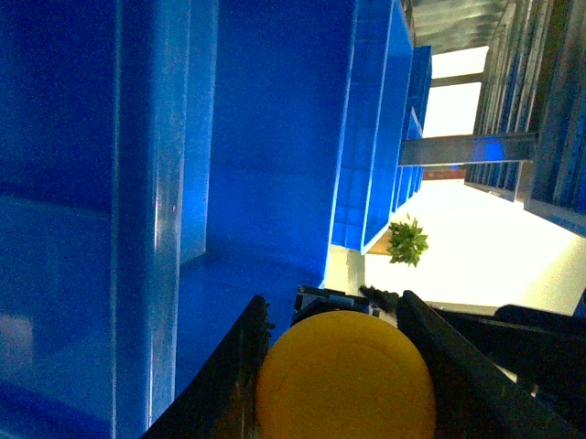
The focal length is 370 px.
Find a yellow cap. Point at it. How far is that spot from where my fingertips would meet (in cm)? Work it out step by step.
Where the fingertips would meet: pixel (324, 301), depth ≈ 10.2 cm
Yellow cap: pixel (347, 379), depth ≈ 7.3 cm
Ahead = object depth - fingertip depth = 7.3 - 10.2 = -2.9 cm
Right of the fingertips ≈ 0.2 cm
Down from the fingertips ≈ 0.9 cm
Straight-line distance = √(ahead² + right² + down²) = √((-2.9)² + 0.2² + 0.9²) = 3.0 cm
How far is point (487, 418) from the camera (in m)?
0.069
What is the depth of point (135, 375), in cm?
11.9
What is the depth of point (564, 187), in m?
0.793
